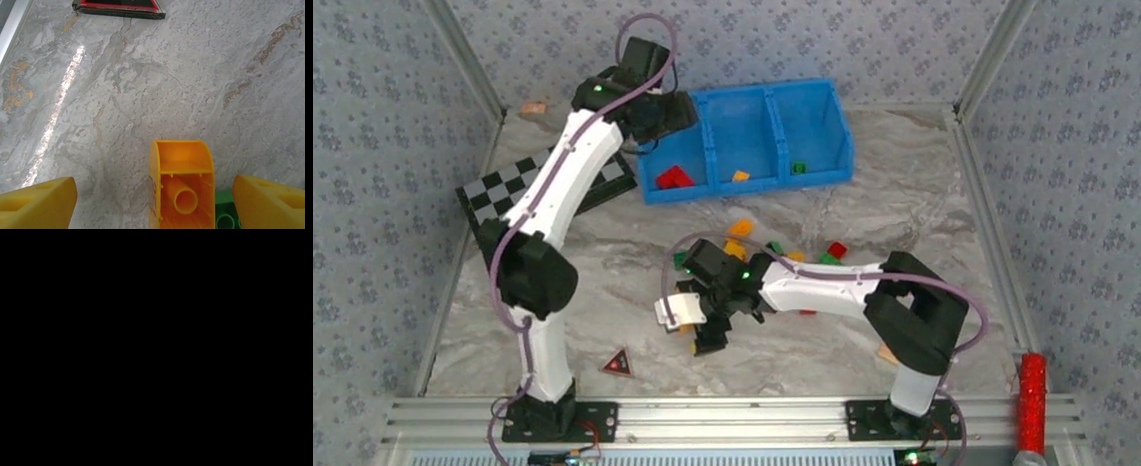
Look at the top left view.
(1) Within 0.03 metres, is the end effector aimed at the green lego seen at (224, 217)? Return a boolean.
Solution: false
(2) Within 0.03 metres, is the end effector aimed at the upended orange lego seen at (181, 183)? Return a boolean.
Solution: true
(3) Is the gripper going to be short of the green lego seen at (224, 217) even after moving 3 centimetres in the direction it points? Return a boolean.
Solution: false
